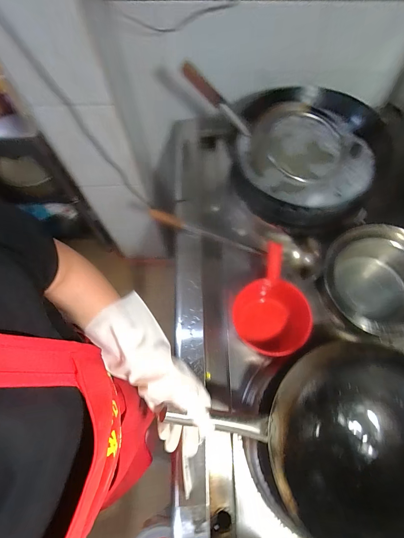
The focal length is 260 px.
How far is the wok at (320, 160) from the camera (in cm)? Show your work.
Opposite edges: (233, 159), (390, 159)
Real size ≈ 45.0 cm
Size in pixels = 390 - 233 = 157 px
Distance from the camera = focal length · real size / size in pixels = 260 · 45.0 / 157 = 74.5 cm
